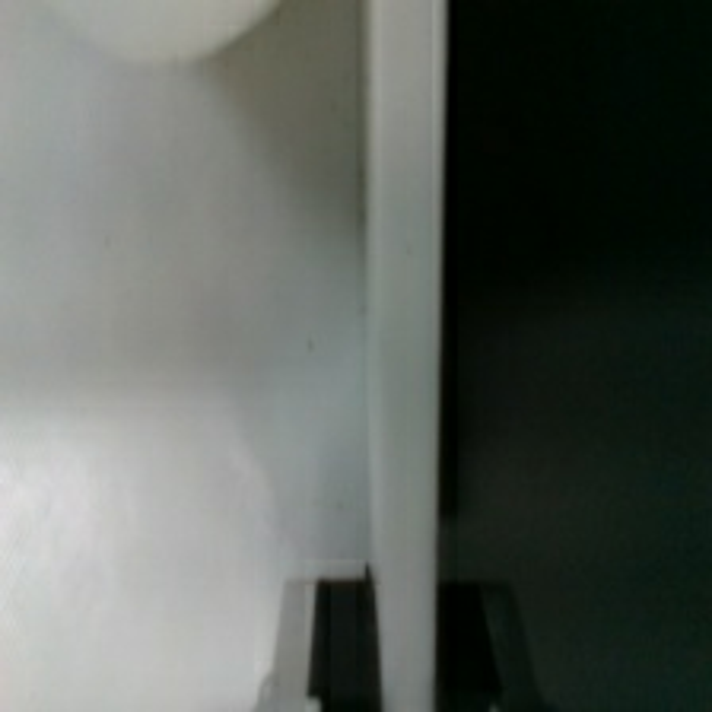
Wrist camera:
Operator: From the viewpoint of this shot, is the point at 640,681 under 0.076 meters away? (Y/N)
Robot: N
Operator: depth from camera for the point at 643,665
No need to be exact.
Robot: 0.11 meters
